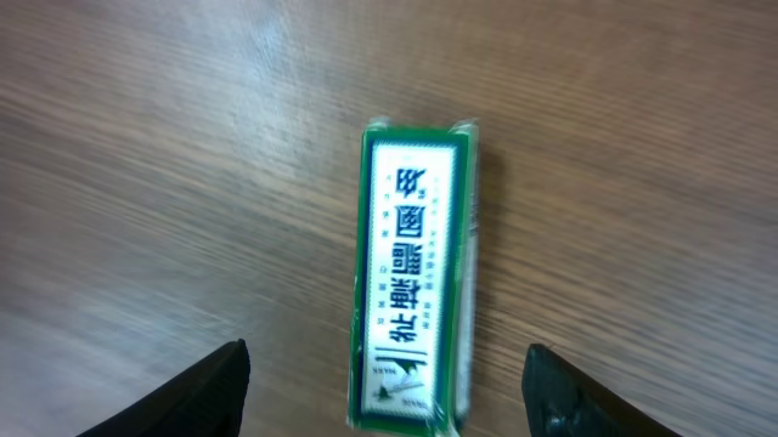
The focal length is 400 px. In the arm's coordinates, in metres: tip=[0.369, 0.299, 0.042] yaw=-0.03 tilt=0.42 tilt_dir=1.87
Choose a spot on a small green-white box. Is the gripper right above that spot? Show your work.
Small green-white box: at (417, 228)
Spot straight below the gripper: (396, 332)
Error right in the image ≈ 0.006 m
Error up in the image ≈ 0.030 m
Image right, in the arm's axes = (cos(yaw), sin(yaw)) = (cos(-0.03), sin(-0.03)) = (1.000, -0.030)
Image up, in the arm's axes = (-sin(yaw), cos(yaw)) = (0.030, 1.000)
Move = error right × image right + error up × image up = 0.006 × (1.000, -0.030) + 0.030 × (0.030, 1.000) = (0.007, 0.030) m
Goal = tip + move = (0.369, 0.299) + (0.007, 0.030) = (0.376, 0.329) m
Distance to move = √(0.007² + 0.030²) = 0.031 m
Lined up (within 0.02 m)? 0.031 ≥ 0.02, so no
